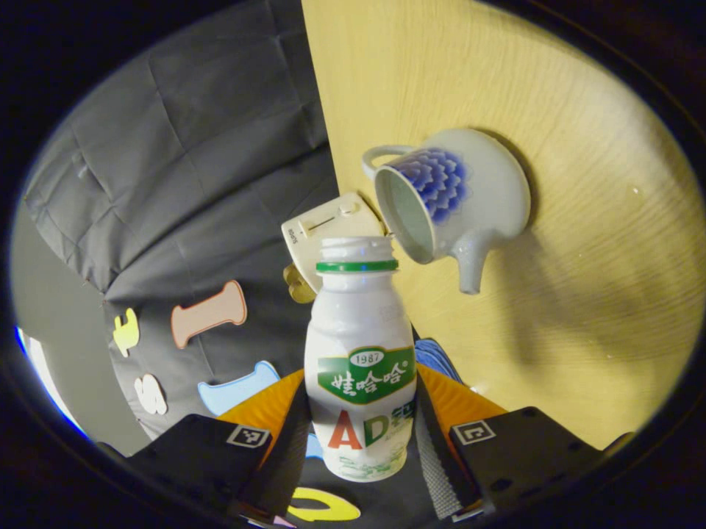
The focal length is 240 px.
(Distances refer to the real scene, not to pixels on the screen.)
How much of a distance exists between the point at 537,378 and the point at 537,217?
0.188 metres

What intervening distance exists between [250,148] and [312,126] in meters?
0.177

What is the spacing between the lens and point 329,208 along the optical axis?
16.09 inches

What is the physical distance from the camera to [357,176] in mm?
408

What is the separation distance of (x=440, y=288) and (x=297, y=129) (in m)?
0.563

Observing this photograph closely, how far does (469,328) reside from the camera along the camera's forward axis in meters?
0.284

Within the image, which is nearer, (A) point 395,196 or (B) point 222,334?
(A) point 395,196

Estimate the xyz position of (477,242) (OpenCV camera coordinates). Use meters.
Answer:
(0.067, -0.014, 0.113)

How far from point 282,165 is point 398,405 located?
67.5 centimetres

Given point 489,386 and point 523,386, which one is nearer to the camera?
point 523,386

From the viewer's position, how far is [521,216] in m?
0.109

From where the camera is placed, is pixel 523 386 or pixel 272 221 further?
pixel 272 221

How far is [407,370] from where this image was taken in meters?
0.098

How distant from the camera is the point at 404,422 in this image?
99mm

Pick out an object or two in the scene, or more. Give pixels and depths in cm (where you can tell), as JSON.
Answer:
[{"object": "bench", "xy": [584, 243]}, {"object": "water bottle", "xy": [361, 367]}, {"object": "toaster", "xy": [326, 228], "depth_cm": 38.4}, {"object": "teapot", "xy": [455, 195], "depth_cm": 10.7}]

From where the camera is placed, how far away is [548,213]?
0.345 feet

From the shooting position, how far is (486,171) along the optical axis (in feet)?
0.335

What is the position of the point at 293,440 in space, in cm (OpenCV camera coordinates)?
(-2.5, 8.1, 6.8)
